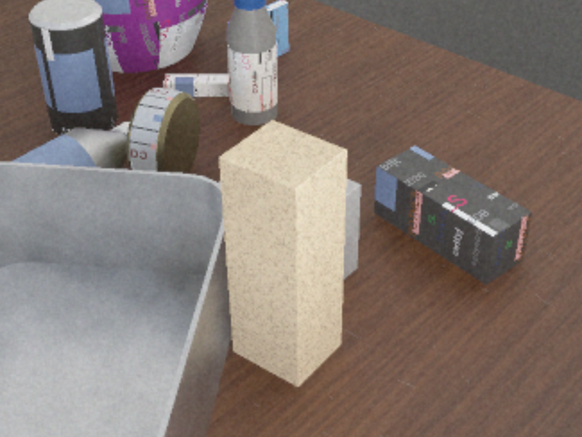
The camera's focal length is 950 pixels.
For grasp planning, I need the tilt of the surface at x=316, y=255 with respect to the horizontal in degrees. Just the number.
90

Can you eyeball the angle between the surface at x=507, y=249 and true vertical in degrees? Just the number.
0

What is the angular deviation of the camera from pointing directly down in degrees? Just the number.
52

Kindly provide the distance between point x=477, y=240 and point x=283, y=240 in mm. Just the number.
208

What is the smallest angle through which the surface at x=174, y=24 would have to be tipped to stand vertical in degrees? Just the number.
14

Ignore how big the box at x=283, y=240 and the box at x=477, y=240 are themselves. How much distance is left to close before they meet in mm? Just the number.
131

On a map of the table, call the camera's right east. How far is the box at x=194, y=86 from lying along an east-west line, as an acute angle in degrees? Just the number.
0

